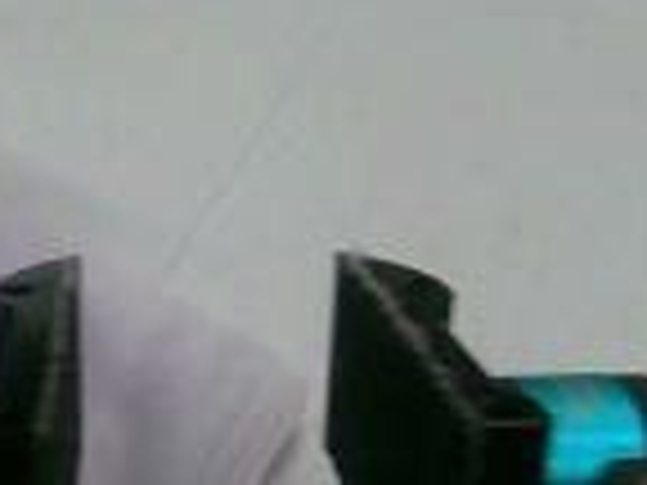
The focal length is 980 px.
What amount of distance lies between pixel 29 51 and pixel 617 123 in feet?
0.483

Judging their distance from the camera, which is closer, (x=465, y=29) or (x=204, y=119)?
(x=204, y=119)

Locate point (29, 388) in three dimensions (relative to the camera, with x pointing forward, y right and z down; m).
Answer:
(0.075, -0.023, 0.012)

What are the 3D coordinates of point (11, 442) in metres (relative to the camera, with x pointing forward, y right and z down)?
(0.070, -0.023, 0.015)

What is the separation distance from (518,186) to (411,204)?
28 millimetres

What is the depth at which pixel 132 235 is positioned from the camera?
205mm

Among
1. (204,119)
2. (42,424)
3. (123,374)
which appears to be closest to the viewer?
(42,424)

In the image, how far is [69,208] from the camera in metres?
0.206

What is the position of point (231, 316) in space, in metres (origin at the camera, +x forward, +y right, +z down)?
(0.199, -0.019, 0.015)

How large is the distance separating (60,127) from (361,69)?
3.12 inches

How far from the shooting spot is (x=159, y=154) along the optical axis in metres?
0.222

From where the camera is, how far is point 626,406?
8.2 centimetres

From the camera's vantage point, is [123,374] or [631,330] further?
[631,330]

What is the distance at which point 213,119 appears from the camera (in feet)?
0.765

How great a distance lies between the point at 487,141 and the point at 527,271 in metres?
0.039

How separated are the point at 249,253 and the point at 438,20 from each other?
10.0 cm

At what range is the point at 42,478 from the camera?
7.0 cm

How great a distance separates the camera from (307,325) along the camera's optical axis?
0.666ft

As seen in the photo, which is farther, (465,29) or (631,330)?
(465,29)

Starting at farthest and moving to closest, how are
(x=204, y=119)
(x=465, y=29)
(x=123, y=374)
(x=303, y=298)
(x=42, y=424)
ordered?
1. (x=465, y=29)
2. (x=204, y=119)
3. (x=303, y=298)
4. (x=123, y=374)
5. (x=42, y=424)

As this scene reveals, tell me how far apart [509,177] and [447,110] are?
24 mm

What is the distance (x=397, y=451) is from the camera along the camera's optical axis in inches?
3.45

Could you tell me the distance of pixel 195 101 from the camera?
0.772 ft
